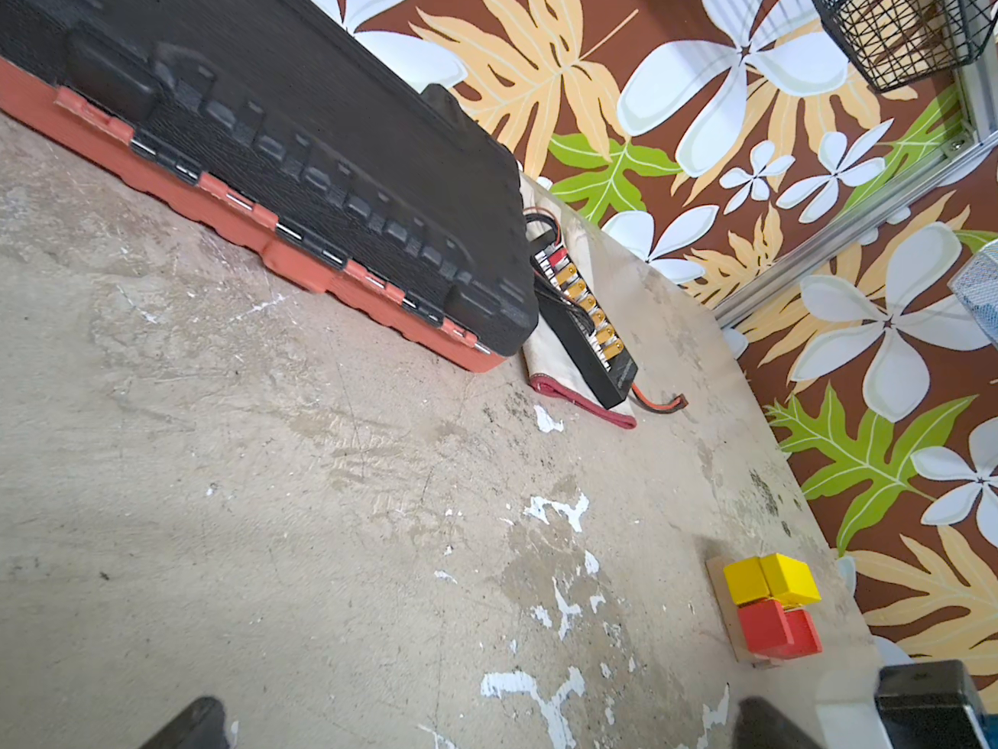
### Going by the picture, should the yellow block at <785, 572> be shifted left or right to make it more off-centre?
right

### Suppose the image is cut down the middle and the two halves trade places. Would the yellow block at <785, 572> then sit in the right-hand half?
no

